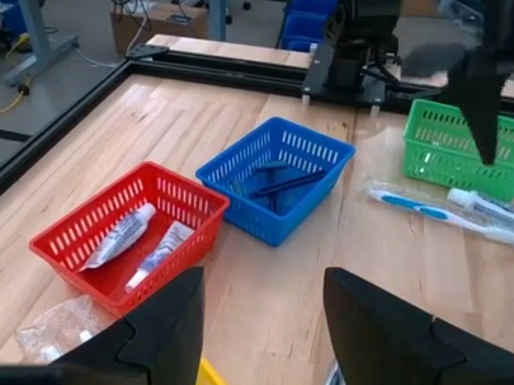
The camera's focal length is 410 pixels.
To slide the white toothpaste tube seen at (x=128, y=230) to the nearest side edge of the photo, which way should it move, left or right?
left
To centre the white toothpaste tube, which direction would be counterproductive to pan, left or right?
right
